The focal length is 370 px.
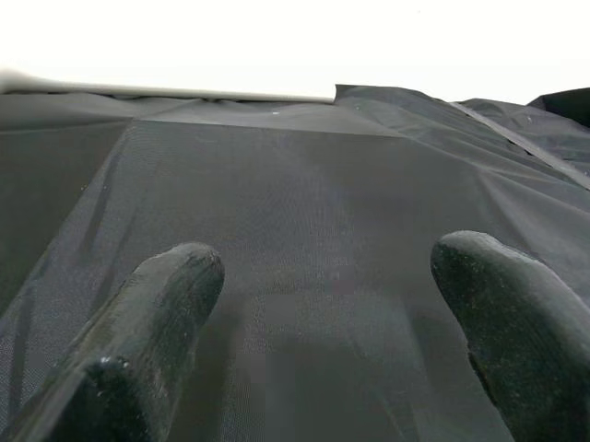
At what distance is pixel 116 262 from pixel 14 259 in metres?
0.035

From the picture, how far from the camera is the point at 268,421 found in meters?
0.102

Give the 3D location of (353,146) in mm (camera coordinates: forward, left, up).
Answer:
(243, -38, 45)

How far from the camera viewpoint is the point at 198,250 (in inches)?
3.50

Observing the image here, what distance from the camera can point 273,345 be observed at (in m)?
0.124

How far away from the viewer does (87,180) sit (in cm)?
18.7

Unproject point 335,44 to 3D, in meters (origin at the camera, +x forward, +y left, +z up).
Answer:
(0.479, -0.050, 0.222)

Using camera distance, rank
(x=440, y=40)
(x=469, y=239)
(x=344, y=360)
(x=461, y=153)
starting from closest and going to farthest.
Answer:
1. (x=469, y=239)
2. (x=344, y=360)
3. (x=461, y=153)
4. (x=440, y=40)

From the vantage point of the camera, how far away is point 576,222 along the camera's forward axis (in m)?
0.201

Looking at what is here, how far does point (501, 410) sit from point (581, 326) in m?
0.026

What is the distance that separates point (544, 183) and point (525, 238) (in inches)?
3.19

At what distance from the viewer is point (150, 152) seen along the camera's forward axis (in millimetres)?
213

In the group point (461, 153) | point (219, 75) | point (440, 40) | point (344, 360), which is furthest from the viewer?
point (440, 40)

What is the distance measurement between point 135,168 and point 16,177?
2.18 inches

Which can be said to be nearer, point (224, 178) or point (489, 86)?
point (224, 178)

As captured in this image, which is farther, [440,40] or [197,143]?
[440,40]

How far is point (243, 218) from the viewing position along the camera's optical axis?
0.176 m

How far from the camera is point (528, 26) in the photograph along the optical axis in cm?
48.4

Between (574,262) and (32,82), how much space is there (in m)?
0.443

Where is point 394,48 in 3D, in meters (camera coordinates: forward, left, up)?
(0.488, -0.129, 0.222)

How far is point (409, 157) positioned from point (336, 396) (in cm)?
16.9

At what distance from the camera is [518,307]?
68 millimetres

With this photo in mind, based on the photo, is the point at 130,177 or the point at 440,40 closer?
the point at 130,177
